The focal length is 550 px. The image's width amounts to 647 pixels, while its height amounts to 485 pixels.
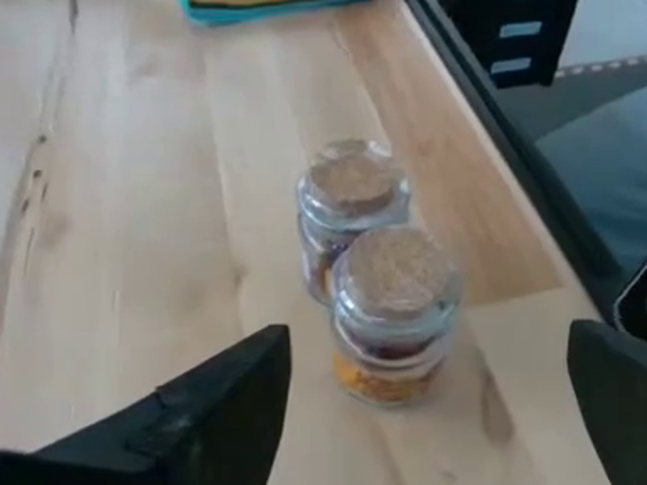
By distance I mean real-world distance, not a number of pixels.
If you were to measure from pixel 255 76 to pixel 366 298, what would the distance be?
213 mm

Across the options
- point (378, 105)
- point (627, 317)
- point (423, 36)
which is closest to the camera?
point (627, 317)

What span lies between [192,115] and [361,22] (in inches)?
5.32

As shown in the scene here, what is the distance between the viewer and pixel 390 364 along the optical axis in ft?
0.55

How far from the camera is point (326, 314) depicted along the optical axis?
0.22 metres

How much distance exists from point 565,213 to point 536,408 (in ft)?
0.33

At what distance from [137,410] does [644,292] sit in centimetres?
17.0

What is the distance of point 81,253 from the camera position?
248 millimetres

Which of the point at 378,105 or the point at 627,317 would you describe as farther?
the point at 378,105

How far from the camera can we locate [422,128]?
11.50 inches

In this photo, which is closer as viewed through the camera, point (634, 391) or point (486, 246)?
point (634, 391)

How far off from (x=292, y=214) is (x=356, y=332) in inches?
4.19

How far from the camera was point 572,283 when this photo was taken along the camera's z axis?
0.732ft

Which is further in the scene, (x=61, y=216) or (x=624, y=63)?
(x=624, y=63)

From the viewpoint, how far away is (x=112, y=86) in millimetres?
327

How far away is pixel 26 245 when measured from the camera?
0.25 m

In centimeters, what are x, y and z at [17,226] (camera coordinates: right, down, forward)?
(-13.7, -0.7, 26.0)

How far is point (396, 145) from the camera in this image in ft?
0.93

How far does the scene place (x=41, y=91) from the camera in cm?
32.6

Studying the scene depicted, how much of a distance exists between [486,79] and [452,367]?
191 mm

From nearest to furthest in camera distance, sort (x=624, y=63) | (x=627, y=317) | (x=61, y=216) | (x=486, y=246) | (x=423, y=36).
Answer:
1. (x=627, y=317)
2. (x=486, y=246)
3. (x=61, y=216)
4. (x=423, y=36)
5. (x=624, y=63)

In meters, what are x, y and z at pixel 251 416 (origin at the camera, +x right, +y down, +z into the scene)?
(-0.010, 0.025, 0.080)

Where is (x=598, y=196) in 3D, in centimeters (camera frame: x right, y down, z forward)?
(24.7, -4.2, 46.5)
